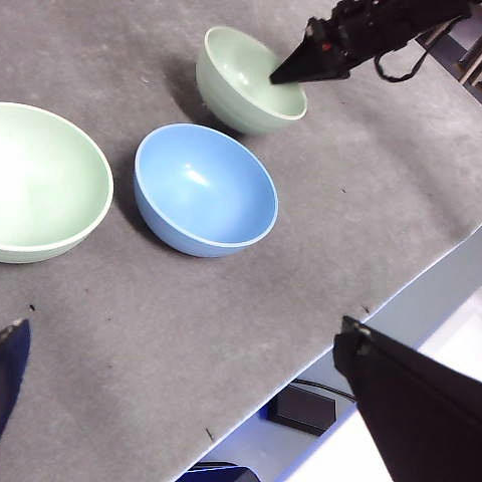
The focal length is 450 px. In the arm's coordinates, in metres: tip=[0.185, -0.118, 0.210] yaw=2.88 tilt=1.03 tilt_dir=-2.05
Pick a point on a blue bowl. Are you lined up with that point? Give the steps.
Blue bowl: at (205, 193)
Going straight down, the gripper lands at: (75, 469)
Gap right in the picture ≈ 0.092 m
Gap up in the picture ≈ 0.253 m
Picture right, in the arm's axes = (cos(yaw), sin(yaw)) = (cos(2.88), sin(2.88)) = (-0.966, 0.259)
Picture up, in the arm's axes = (-sin(yaw), cos(yaw)) = (-0.259, -0.966)
Move = gap right × picture right + gap up × picture up = 0.092 × (-0.966, 0.259) + 0.253 × (-0.259, -0.966) = (-0.154, -0.221) m
Target = tip + move = (0.185, -0.118) + (-0.154, -0.221) = (0.031, -0.339) m
Distance to move = √((-0.154)² + (-0.221)²) = 0.269 m
Lined up (within 0.02 m)? 0.269 ≥ 0.02, so no
